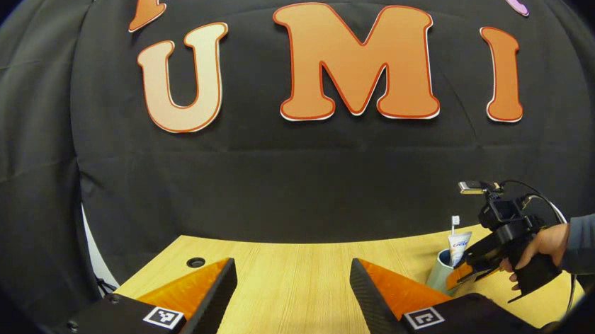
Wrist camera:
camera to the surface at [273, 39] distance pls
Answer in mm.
Roughly 452 millimeters from the viewpoint.
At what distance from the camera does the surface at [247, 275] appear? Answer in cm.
Estimated at 50.0 centimeters.
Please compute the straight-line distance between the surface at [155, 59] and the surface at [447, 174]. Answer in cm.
Around 88.9 centimeters.
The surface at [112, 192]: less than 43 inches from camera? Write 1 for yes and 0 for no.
1
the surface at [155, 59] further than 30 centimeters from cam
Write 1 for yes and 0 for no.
1
